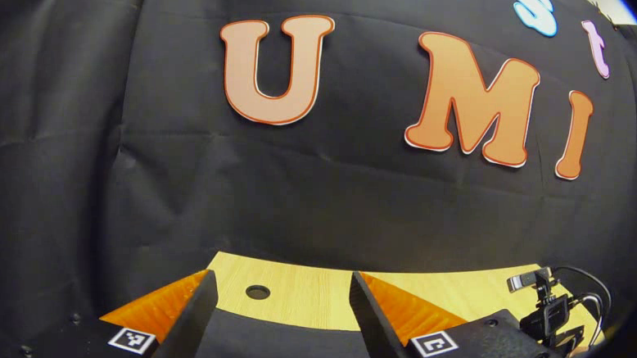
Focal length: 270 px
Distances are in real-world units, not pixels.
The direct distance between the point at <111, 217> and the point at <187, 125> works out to 385 mm.
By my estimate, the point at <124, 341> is 56 mm from the camera.
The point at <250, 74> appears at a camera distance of 586 mm.
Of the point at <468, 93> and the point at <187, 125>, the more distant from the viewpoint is the point at <187, 125>.
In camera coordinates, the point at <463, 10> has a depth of 445 mm.
